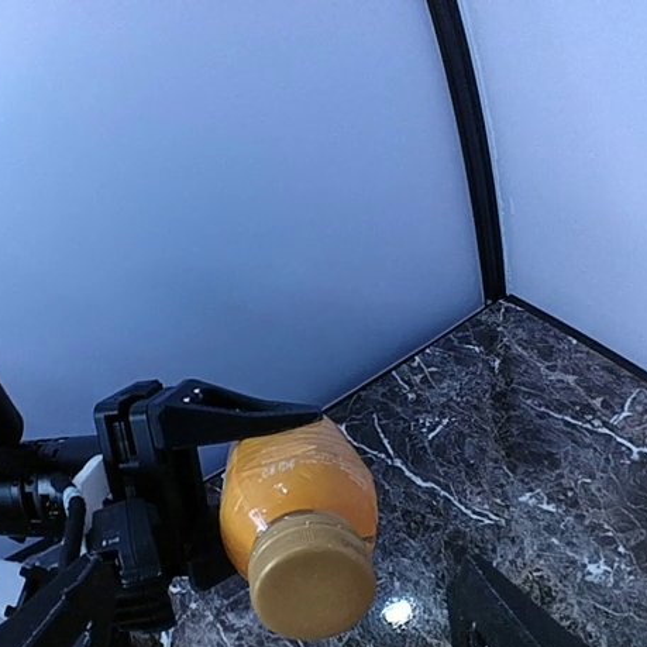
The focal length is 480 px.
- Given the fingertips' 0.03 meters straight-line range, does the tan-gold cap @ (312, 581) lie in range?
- No.
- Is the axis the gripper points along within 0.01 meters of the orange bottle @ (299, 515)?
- No.
